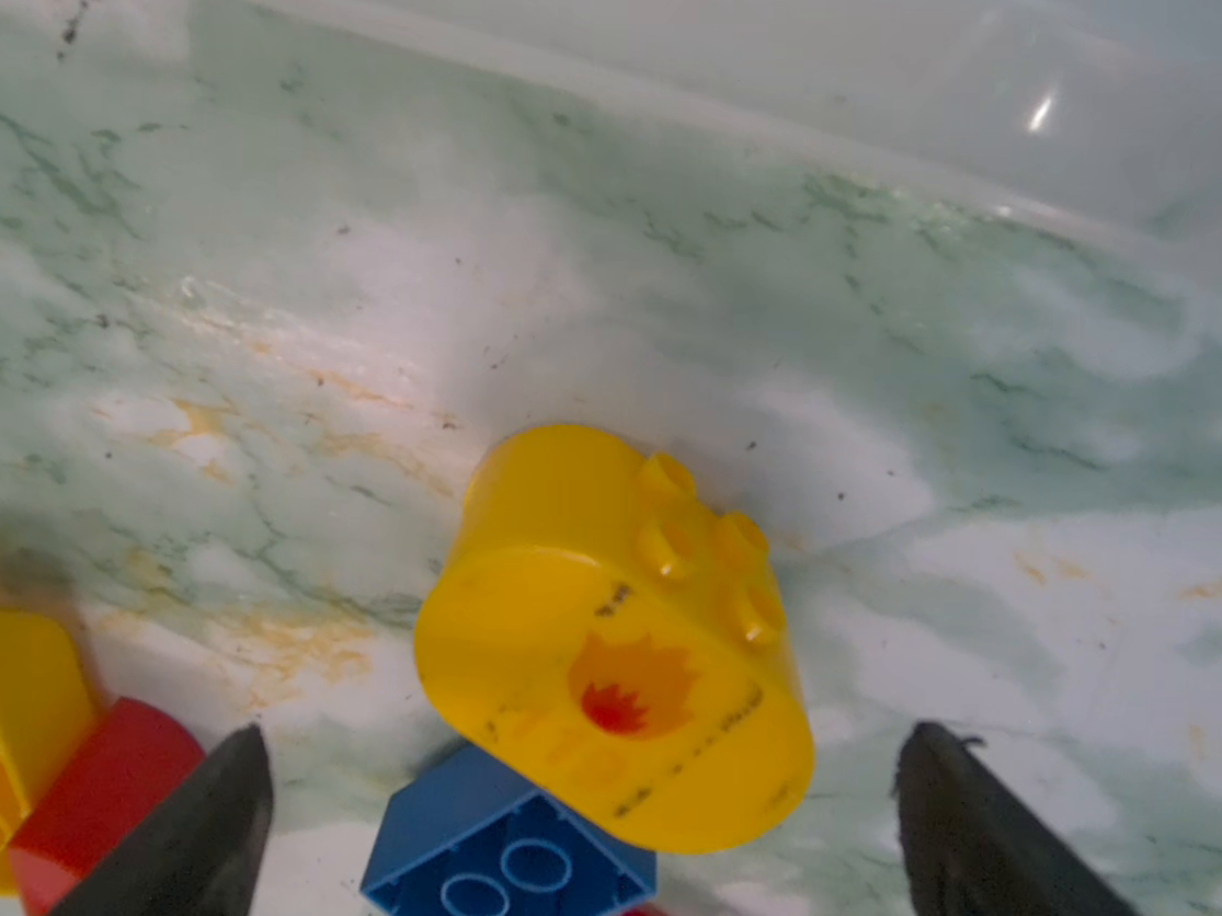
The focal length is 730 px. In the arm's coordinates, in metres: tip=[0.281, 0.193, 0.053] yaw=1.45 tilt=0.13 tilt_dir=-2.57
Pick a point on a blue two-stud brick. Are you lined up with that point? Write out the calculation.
Blue two-stud brick: at (506, 858)
Where the gripper would land: (578, 691)
Error right in the image: about -0.015 m
Error up in the image: about -0.050 m
Image right, in the arm's axes = (cos(yaw), sin(yaw)) = (cos(1.45), sin(1.45)) = (0.121, 0.993)
Image up, in the arm's axes = (-sin(yaw), cos(yaw)) = (-0.993, 0.121)
Move = error right * image right + error up * image up = -0.015 * (0.121, 0.993) + (-0.050) * (-0.993, 0.121) = (0.048, -0.021) m
New position = tip + move = (0.281, 0.193) + (0.048, -0.021) = (0.329, 0.172) m
Length of the move = sqrt(0.048^2 + (-0.021)^2) = 0.052 m
Lined up (within 0.02 m)? 0.052 >= 0.02, so no
